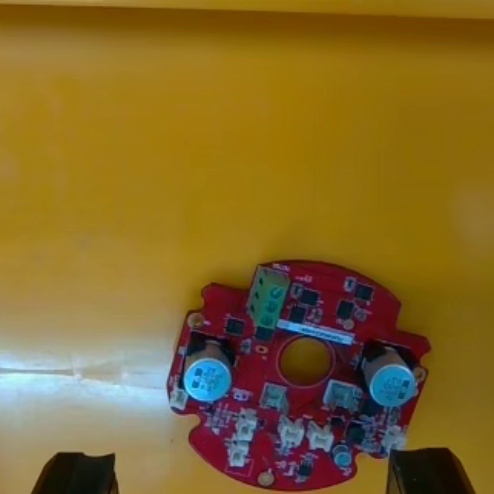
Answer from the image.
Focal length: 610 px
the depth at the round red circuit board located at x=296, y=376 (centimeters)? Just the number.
22.2
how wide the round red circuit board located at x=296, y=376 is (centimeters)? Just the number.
9.1
